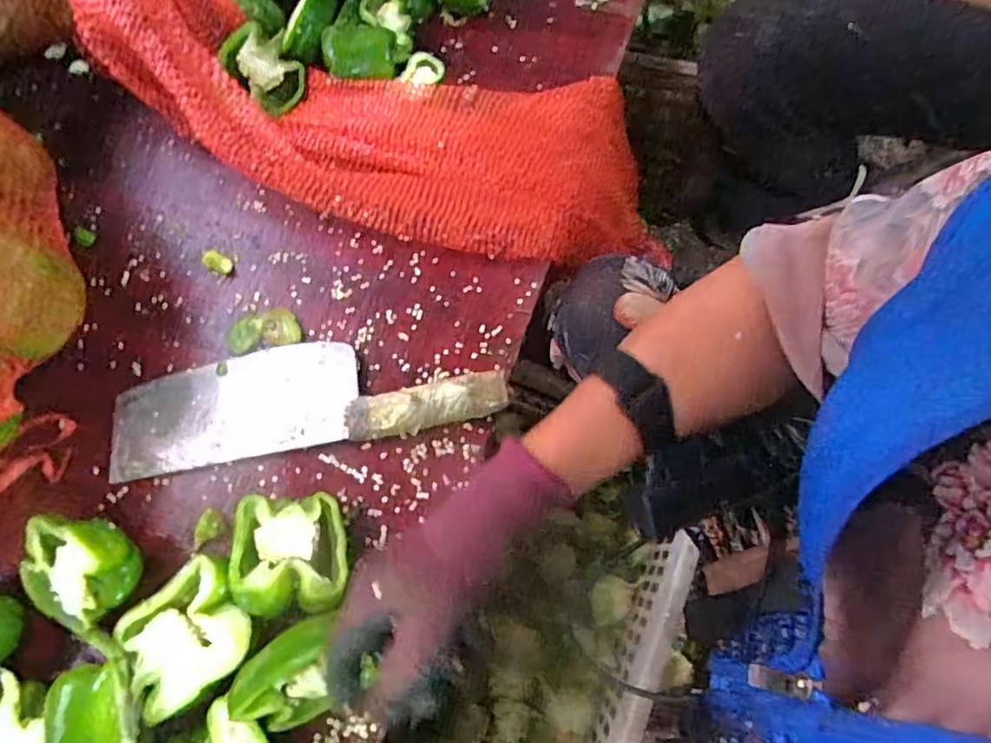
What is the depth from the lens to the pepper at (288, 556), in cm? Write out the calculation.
Edges: (269, 497), (269, 619)
True size across the view ≈ 8.8 cm
Apparent size = 619 − 497 = 122 px
Focal length ≈ 600 px
Depth = focal length × true size ÷ apparent size = 600 × 8.8 ÷ 122 = 43.3 cm
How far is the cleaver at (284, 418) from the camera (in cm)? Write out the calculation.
Edges: (110, 443), (506, 376)
True size across the view ≈ 32.4 cm
Apparent size = √((506 − 110)² + (443 − 376)²) = 402 px
Depth = focal length × true size ÷ apparent size = 600 × 32.4 ÷ 402 = 48.4 cm
